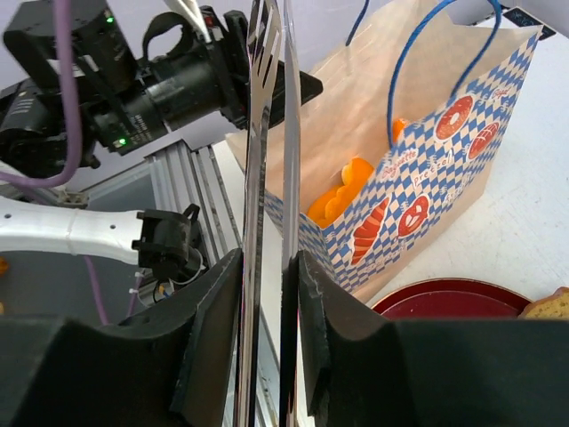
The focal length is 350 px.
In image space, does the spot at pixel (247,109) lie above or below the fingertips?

above

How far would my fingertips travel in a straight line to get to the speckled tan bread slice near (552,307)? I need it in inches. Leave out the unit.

15.9

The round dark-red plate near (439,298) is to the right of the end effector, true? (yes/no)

yes

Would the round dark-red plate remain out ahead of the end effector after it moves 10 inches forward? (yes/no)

no

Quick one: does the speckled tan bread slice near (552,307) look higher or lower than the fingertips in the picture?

lower

